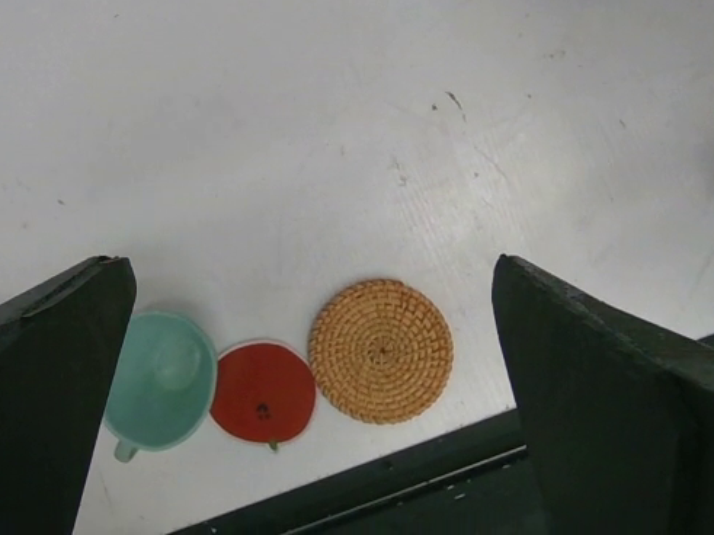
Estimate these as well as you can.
What's the z-distance of the red coaster at (265,383) from the camera, in mm?

484 millimeters

distance camera the cup
I need it in mm.

479 millimeters

I'd like the distance from the camera to the tan coaster at (380,338). I need it in mm.

474 millimeters

From this photo, how wide is the tan coaster at (380,338), in mm?

107 millimeters

